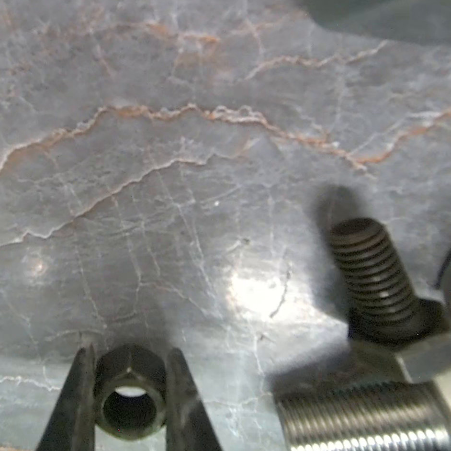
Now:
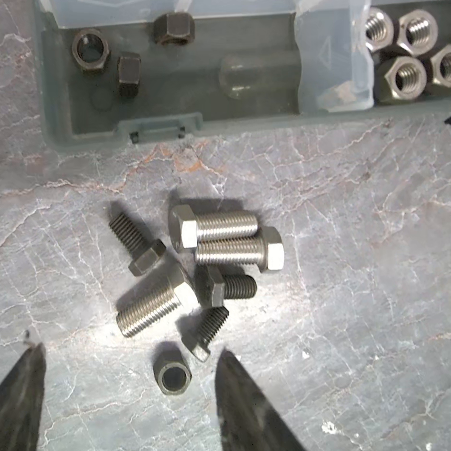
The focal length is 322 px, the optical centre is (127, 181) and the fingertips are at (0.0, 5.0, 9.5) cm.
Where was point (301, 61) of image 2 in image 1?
out of view
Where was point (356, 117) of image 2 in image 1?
out of view
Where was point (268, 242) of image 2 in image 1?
out of view
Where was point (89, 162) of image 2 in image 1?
[325, 84]
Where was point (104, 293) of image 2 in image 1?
[259, 354]
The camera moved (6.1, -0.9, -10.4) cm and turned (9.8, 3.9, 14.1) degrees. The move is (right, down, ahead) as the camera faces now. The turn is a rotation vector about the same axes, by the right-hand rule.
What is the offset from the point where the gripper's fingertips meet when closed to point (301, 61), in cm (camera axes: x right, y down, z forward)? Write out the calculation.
Match in image 1: out of view, so can't triangulate
Depth ≈ 18.7 cm
Right of the camera ≈ 10.1 cm
Down from the camera ≈ -6.6 cm
From the fingertips = (right, down, depth) - fingertips = (10.1, -6.6, 18.7) - (0.0, 5.0, 9.5) = (10.1, -11.6, 9.2) cm
Is that point where the fingertips would close? no
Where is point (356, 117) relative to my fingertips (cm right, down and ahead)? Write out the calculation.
Match in image 1: out of view, so can't triangulate
Depth ≈ 15.1 cm
Right of the camera ≈ 10.8 cm
Down from the camera ≈ -2.8 cm
From the fingertips = (right, down, depth) - fingertips = (10.8, -2.8, 15.1) - (0.0, 5.0, 9.5) = (10.8, -7.8, 5.6) cm
Is that point where the fingertips would close? no
